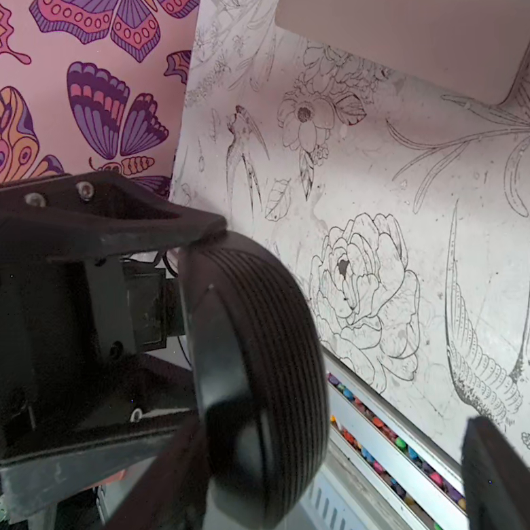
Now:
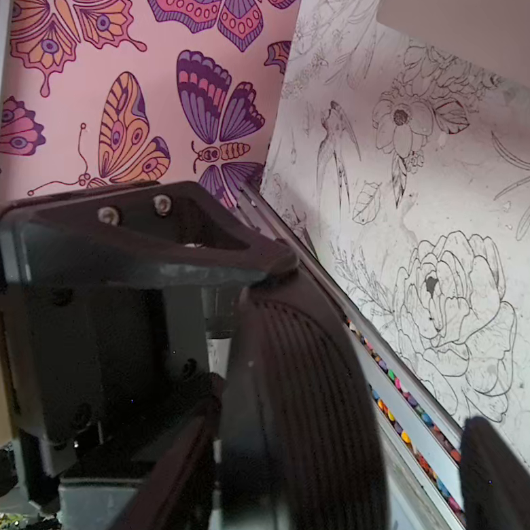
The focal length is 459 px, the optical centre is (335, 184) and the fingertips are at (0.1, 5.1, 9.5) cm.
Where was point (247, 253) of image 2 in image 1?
[182, 220]
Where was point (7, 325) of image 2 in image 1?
out of view
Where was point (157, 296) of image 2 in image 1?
[81, 284]
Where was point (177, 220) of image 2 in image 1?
[99, 206]
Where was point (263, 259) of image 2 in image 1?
[198, 222]
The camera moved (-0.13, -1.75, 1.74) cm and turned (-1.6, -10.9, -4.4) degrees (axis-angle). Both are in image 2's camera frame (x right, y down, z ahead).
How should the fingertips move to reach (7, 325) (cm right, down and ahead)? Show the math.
Match in image 1: out of view, so can't triangulate
Depth by eye: about 14.8 cm
Right of the camera: about -10.6 cm
Down from the camera: about 4.3 cm
From the fingertips = (right, down, depth) - fingertips = (-10.6, 4.3, 14.8) - (0.1, 5.1, 9.5) = (-10.7, -0.8, 5.3) cm
If I closed now, would that point be between the fingertips? no
